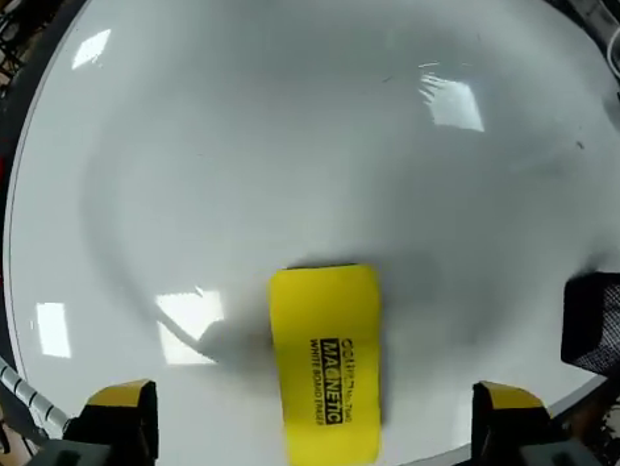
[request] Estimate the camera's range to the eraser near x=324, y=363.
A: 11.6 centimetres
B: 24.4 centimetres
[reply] A
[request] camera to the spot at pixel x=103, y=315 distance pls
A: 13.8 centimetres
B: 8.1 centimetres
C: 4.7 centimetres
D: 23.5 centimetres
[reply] A
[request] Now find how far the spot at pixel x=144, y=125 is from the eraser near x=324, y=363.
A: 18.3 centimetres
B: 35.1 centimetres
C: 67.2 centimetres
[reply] A
